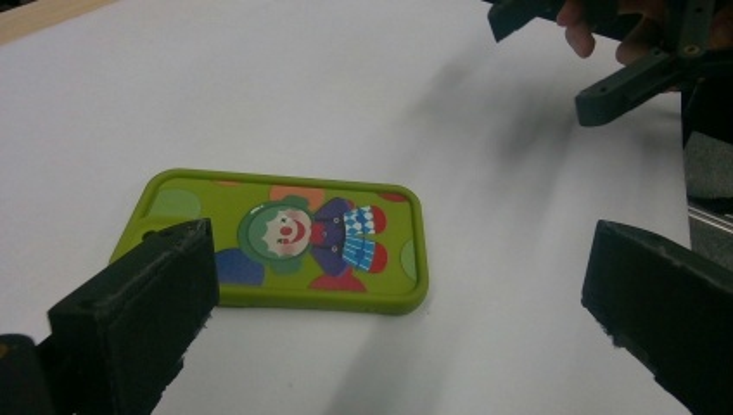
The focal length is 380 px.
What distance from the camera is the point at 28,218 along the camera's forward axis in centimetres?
19.8

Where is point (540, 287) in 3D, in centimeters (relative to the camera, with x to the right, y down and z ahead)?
(9.5, 4.4, 20.6)

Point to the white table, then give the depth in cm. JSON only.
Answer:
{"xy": [363, 95], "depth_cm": 29.9}

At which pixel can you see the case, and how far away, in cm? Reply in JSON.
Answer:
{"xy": [284, 241], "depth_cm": 19.3}

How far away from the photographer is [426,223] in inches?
8.84

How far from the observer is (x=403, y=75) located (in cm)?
32.3

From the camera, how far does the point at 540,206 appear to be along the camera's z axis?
24.4cm

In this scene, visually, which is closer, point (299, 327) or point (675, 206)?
point (299, 327)

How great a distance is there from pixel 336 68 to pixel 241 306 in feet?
0.72

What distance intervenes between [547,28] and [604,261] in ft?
1.38

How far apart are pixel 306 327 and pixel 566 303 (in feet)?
0.45

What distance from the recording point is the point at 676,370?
68mm

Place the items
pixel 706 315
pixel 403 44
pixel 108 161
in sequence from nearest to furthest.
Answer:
pixel 706 315 < pixel 108 161 < pixel 403 44

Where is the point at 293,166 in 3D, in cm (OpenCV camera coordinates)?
(-4.7, -2.6, 24.2)

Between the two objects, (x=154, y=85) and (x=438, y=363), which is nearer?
(x=438, y=363)

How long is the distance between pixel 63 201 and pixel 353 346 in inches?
7.05

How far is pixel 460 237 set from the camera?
8.71 inches

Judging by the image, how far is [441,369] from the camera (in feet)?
0.57

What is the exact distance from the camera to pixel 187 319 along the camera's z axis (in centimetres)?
7.4
